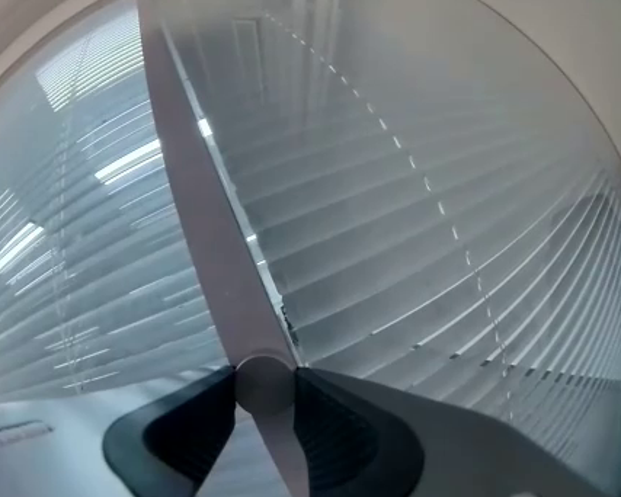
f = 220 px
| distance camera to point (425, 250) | 172 millimeters |
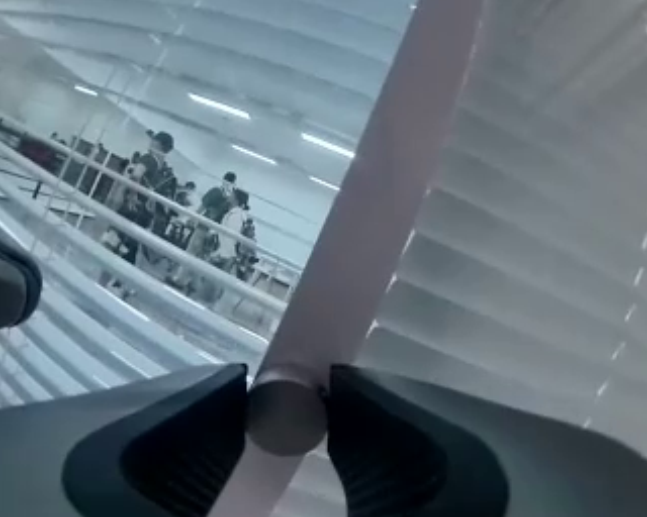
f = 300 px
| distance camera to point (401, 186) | 118 millimeters |
